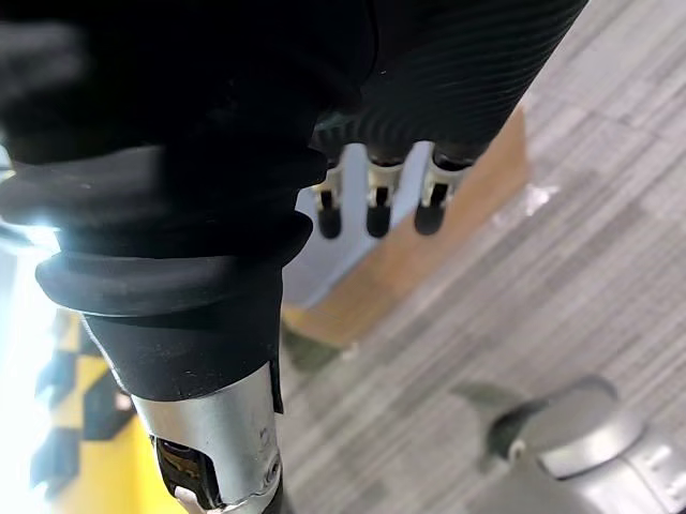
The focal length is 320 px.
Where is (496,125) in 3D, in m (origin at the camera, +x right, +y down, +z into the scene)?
(0.050, -0.045, 0.099)

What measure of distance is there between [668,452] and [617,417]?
2.7cm

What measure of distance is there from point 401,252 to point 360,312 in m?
0.143

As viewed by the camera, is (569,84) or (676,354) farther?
(569,84)

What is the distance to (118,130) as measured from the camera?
0.136ft

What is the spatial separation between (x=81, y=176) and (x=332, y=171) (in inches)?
3.96

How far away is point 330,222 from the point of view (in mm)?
173

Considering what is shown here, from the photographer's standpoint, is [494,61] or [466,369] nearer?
[494,61]

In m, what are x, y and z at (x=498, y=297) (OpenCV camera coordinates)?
(0.289, 0.045, 0.565)

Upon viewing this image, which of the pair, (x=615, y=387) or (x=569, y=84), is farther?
(x=569, y=84)

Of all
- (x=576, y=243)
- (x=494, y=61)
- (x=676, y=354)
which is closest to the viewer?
(x=494, y=61)

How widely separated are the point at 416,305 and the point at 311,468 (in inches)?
15.02

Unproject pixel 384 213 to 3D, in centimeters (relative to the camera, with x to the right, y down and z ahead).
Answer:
(2.8, -3.2, 18.1)

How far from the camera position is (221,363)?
0.200 ft

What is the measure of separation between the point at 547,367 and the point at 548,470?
356mm

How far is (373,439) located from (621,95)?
2.526 ft

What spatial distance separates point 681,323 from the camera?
43.3 centimetres

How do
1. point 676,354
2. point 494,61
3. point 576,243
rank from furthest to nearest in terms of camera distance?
point 576,243
point 676,354
point 494,61

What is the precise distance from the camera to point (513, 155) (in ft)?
1.781

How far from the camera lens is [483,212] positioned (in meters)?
0.611

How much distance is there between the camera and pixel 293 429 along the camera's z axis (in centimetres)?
68.6

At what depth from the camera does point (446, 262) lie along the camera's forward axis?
635 mm

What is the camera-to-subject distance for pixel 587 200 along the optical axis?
0.545 metres
